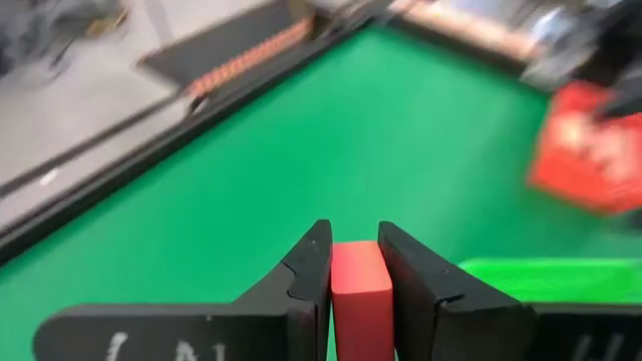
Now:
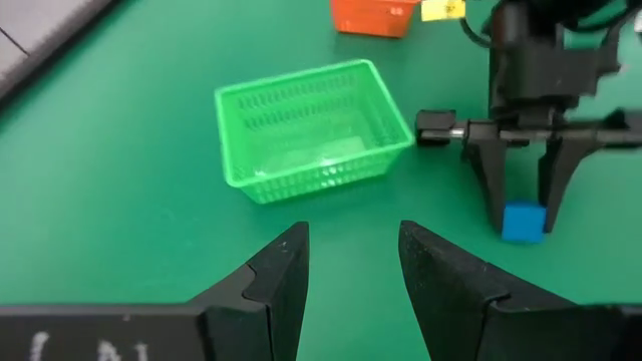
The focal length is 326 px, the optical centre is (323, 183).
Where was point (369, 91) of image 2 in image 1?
hidden
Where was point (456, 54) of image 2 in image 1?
out of view
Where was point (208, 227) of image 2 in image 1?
out of view
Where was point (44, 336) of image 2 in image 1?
on the gripper
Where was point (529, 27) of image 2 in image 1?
out of view
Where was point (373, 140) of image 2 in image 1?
out of view
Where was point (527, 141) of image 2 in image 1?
out of view
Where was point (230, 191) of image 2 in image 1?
out of view
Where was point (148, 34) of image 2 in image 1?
[332, 113]
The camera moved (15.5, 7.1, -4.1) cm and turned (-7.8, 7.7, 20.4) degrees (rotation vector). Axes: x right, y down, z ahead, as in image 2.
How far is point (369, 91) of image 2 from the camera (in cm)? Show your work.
In image 1: hidden, so can't triangulate
Depth ≈ 31.5 cm
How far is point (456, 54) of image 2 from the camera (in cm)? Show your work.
In image 1: out of view, so can't triangulate
Depth ≈ 40.1 cm
